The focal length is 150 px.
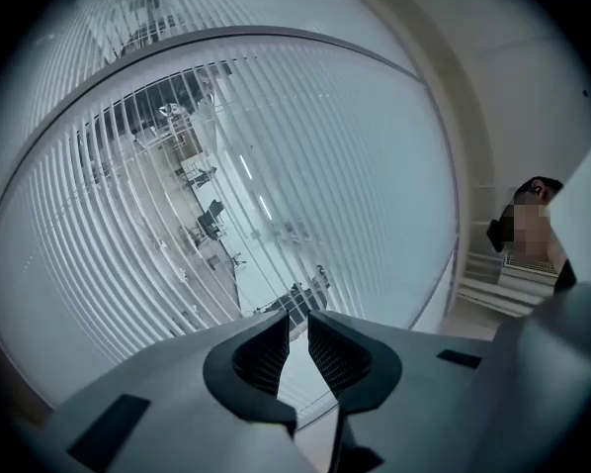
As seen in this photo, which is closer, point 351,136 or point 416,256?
point 351,136

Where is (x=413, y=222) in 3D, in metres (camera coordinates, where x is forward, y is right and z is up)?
(0.435, 0.409, 0.052)

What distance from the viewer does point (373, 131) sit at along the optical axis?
315mm

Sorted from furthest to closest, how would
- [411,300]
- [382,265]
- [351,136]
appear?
1. [411,300]
2. [382,265]
3. [351,136]

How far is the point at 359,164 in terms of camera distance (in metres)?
0.303

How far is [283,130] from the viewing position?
228 millimetres

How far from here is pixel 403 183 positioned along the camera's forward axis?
1.276ft

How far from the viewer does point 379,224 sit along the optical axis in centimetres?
35.1

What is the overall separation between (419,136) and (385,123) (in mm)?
274

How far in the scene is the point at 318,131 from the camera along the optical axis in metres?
0.254

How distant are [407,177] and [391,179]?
107 mm

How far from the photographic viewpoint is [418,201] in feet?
1.458

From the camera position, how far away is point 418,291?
0.532m

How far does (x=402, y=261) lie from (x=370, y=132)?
0.405 metres

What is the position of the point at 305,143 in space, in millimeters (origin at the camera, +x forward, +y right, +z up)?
(247, 18, 169)

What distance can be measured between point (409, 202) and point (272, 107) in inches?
18.69

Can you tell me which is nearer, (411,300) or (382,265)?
(382,265)

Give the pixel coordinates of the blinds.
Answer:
[278,166]
